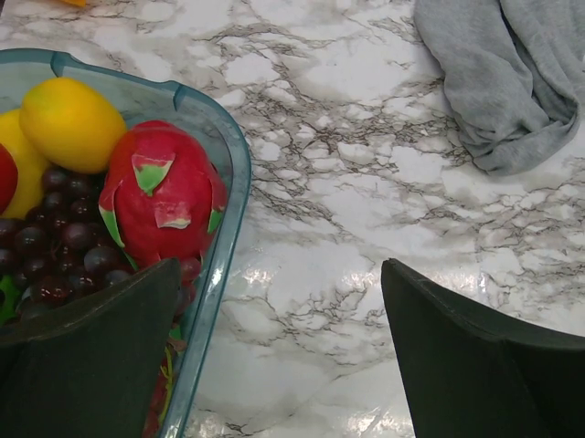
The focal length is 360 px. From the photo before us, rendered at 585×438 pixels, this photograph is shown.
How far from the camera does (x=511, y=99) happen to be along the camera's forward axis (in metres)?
0.334

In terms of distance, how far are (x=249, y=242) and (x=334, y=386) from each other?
5.99 inches

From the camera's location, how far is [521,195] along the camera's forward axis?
38.4cm

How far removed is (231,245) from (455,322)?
0.193 m

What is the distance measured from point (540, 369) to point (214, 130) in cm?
27.0

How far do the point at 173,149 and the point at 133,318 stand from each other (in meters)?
0.181

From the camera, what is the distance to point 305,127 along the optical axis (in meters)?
0.379

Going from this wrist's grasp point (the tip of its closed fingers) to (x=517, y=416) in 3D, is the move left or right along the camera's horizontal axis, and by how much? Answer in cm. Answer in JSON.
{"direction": "right", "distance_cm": 4.6}

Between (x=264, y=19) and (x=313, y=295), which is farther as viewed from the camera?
(x=264, y=19)

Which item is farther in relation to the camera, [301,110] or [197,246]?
[301,110]

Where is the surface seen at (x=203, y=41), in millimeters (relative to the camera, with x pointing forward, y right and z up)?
(392, -101, 201)

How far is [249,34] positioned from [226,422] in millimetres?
396

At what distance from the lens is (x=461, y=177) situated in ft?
1.255

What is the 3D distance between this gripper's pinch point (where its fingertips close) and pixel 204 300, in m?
0.116

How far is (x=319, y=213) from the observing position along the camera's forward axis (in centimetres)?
35.7

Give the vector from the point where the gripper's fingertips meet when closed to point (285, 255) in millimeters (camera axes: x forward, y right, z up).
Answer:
(194, -3, -12)

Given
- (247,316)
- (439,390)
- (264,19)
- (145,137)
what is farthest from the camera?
(264,19)

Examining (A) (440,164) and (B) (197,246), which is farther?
(A) (440,164)

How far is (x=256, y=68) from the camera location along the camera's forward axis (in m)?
0.390

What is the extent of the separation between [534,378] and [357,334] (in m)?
0.288

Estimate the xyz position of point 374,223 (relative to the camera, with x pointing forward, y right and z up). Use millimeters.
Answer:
(360, 80, 0)

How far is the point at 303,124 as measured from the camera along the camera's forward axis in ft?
1.244

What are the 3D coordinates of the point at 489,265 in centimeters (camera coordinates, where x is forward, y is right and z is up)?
(36.1, 19.8, -4.3)

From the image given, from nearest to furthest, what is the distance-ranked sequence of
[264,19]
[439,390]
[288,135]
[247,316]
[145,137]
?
[439,390]
[145,137]
[247,316]
[288,135]
[264,19]

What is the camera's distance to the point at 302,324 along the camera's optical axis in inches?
12.95

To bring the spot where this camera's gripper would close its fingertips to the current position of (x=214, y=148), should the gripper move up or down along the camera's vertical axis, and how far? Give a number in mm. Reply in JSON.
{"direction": "up", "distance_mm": 82}

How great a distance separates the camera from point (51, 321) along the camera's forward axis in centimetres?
8.4
